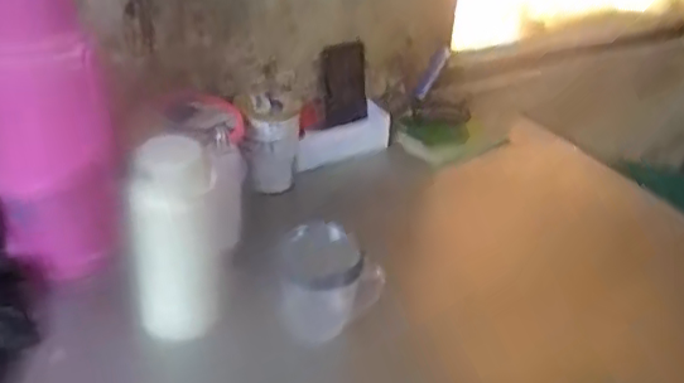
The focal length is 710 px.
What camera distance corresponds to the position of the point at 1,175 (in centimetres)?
74.3

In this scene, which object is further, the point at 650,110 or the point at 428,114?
the point at 650,110

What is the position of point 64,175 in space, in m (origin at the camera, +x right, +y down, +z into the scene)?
(-0.299, -0.017, 0.764)

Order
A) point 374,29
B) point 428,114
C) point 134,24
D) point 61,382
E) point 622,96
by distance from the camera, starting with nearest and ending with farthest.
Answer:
point 61,382
point 134,24
point 374,29
point 428,114
point 622,96

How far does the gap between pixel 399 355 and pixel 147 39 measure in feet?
1.829

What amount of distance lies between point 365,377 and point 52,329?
1.128 ft

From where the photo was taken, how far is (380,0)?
1153 mm

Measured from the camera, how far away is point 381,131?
1.187m

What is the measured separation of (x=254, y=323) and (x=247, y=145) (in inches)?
11.59

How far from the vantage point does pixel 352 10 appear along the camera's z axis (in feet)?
3.729

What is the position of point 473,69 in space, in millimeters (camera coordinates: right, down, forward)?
(254, -234, 1362)

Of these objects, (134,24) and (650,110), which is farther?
(650,110)

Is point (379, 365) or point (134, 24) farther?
point (134, 24)

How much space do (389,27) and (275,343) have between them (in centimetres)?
61.4

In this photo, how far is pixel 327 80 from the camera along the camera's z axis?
118.6cm

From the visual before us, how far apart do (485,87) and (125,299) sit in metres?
0.888

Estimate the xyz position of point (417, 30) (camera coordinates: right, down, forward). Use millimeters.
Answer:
(130, -278, 1223)

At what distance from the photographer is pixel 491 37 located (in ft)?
5.171

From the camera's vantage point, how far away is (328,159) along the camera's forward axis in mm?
1104

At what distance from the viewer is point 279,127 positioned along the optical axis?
39.41 inches

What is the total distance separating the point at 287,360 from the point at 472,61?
0.764 meters

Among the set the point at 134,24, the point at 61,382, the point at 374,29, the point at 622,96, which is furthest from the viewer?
the point at 622,96

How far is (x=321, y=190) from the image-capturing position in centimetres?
105.9
